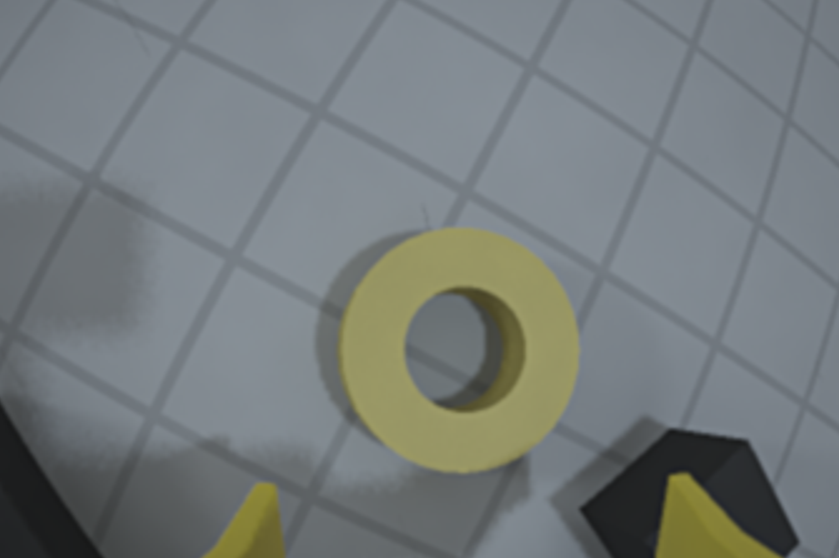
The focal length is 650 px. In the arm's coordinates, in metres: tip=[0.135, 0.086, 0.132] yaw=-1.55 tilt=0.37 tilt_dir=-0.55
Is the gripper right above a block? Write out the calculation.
Block: at (642, 499)
Spot straight below the gripper: (428, 487)
Gap right in the image ~ 0.055 m
Gap up in the image ~ -0.004 m
Image right, in the arm's axes = (cos(yaw), sin(yaw)) = (cos(-1.55), sin(-1.55)) = (0.021, -1.000)
Image up, in the arm's axes = (-sin(yaw), cos(yaw)) = (1.000, 0.021)
Move = gap right * image right + gap up * image up = 0.055 * (0.021, -1.000) + (-0.004) * (1.000, 0.021) = (-0.003, -0.055) m
New position = tip + move = (0.135, 0.086) + (-0.003, -0.055) = (0.132, 0.031) m
Length of the move = sqrt((-0.003)**2 + (-0.055)**2) = 0.055 m
Lined up (within 0.02 m)? 0.055 >= 0.02, so no
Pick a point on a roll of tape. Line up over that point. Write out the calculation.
Roll of tape: at (522, 329)
Spot straight below the gripper: (428, 487)
Gap right in the image ~ 0.022 m
Gap up in the image ~ 0.044 m
Image right, in the arm's axes = (cos(yaw), sin(yaw)) = (cos(-1.55), sin(-1.55)) = (0.021, -1.000)
Image up, in the arm's axes = (-sin(yaw), cos(yaw)) = (1.000, 0.021)
Move = gap right * image right + gap up * image up = 0.022 * (0.021, -1.000) + 0.044 * (1.000, 0.021) = (0.044, -0.021) m
New position = tip + move = (0.135, 0.086) + (0.044, -0.021) = (0.179, 0.065) m
Length of the move = sqrt(0.044**2 + (-0.021)**2) = 0.049 m
Lined up to begin with (within 0.02 m)? 0.049 >= 0.02, so no
